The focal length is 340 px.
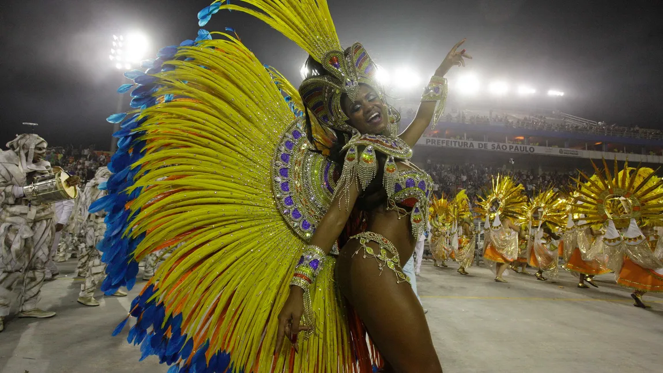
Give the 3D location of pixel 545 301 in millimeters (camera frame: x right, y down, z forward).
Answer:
(3830, 2057, 6066)

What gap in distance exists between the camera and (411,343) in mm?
1337

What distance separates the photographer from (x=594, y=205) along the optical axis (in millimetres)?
6574

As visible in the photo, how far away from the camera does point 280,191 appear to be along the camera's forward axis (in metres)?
1.71

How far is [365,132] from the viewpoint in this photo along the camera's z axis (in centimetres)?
173

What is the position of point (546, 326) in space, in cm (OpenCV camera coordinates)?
(278, 181, 438)

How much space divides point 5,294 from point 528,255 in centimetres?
1049

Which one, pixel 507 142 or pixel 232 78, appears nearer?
pixel 232 78

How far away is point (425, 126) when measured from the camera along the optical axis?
209 cm

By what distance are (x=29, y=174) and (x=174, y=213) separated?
3.61 meters

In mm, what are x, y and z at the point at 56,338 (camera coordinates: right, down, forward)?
(-2612, 1442, 3217)

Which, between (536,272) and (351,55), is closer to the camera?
(351,55)

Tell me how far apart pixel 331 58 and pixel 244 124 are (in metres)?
0.56

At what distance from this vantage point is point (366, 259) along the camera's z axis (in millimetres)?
1450

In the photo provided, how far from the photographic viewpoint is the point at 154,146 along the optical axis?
1.60 meters

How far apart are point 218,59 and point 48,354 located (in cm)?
290

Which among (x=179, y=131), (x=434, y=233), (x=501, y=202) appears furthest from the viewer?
(x=434, y=233)

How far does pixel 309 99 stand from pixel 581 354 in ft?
12.1

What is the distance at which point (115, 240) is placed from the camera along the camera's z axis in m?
1.58

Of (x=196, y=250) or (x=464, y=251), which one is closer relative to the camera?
(x=196, y=250)

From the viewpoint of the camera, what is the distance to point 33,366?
101 inches

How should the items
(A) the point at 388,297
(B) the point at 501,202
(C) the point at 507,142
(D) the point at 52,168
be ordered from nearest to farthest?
(A) the point at 388,297 → (D) the point at 52,168 → (B) the point at 501,202 → (C) the point at 507,142

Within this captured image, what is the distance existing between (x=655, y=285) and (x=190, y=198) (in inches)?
296
